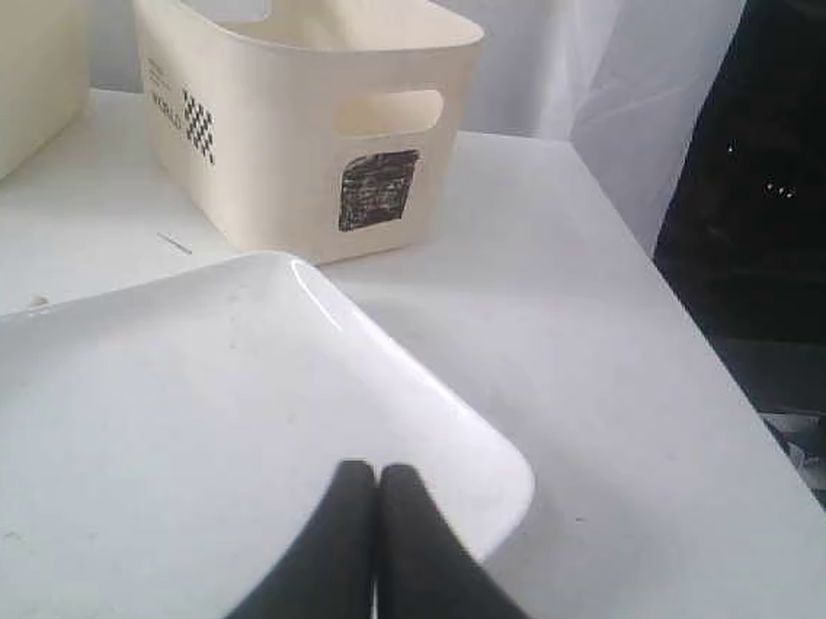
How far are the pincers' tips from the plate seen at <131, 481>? 9.3 inches
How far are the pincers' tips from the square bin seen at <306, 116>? 12.2 inches
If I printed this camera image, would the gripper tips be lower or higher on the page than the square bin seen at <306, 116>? lower
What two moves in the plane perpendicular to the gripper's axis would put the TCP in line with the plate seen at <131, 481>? 4.3 inches to the left, 4.3 inches down
